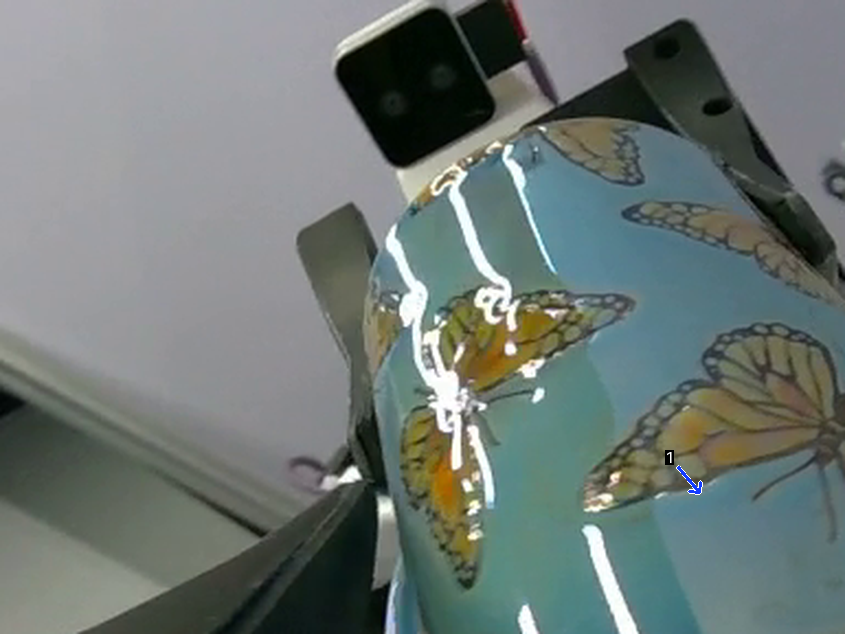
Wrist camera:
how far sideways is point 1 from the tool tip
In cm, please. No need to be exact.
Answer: right by 2
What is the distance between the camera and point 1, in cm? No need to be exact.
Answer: 9
